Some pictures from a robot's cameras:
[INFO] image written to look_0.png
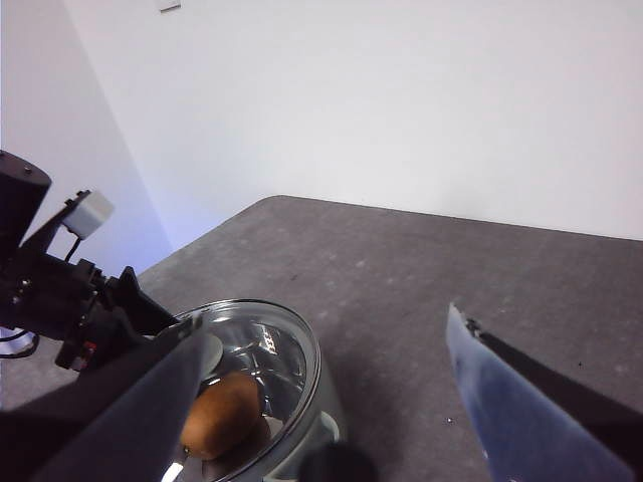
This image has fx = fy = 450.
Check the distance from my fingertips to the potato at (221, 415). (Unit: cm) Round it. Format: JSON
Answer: {"answer_cm": 34}
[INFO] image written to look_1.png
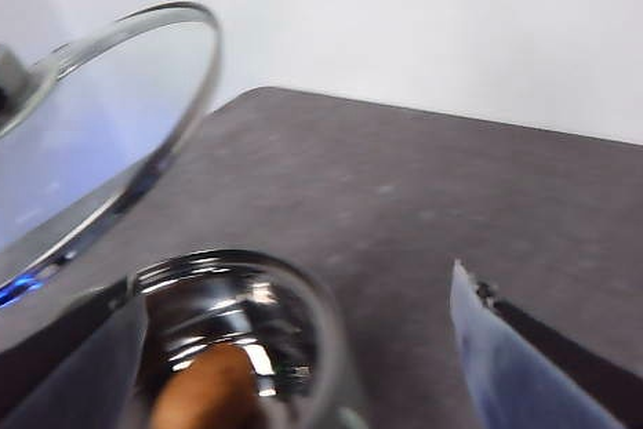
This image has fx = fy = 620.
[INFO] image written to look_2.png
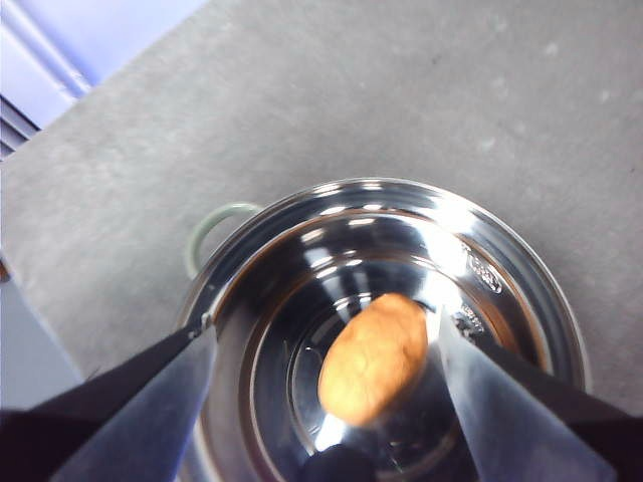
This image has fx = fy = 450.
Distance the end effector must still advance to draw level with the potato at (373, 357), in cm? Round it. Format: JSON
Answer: {"answer_cm": 12}
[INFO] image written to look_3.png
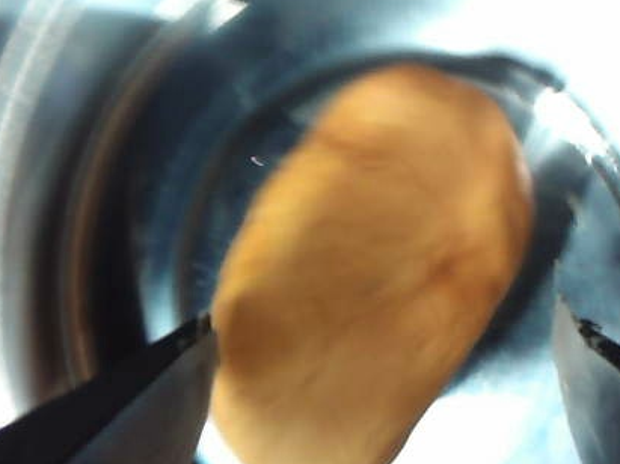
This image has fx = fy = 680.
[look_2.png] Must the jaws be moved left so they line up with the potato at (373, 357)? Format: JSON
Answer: {"answer": false}
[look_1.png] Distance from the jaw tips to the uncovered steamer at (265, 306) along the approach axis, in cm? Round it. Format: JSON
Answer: {"answer_cm": 33}
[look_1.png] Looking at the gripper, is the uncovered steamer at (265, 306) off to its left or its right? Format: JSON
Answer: {"answer": "left"}
